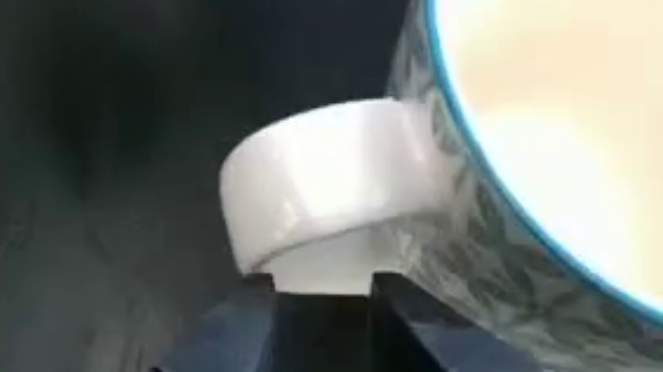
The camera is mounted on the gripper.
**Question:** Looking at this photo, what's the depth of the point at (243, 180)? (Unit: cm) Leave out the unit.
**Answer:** 10.8

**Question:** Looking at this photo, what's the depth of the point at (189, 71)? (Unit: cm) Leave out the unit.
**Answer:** 20.6

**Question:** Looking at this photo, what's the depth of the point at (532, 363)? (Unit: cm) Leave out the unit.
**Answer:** 7.9

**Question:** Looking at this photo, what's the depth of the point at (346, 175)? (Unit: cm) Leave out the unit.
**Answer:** 10.2

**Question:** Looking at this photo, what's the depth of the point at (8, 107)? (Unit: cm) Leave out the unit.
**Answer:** 19.7

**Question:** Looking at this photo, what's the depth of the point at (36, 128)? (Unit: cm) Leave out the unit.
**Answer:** 19.6

